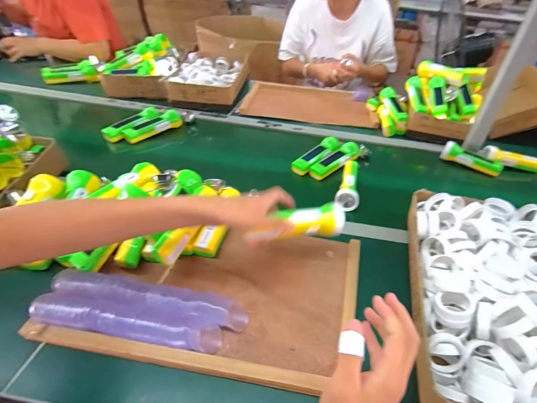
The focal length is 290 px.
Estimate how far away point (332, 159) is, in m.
0.782
